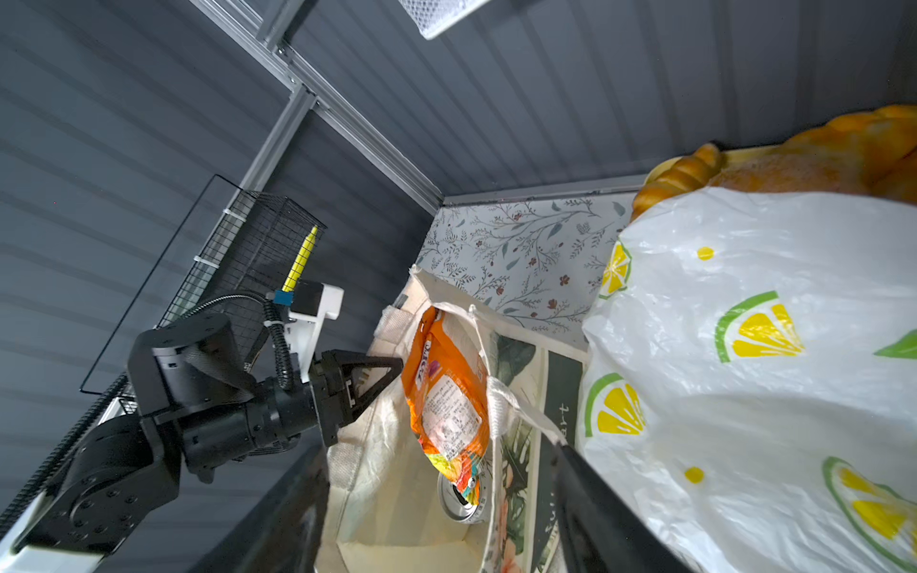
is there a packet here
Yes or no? Yes
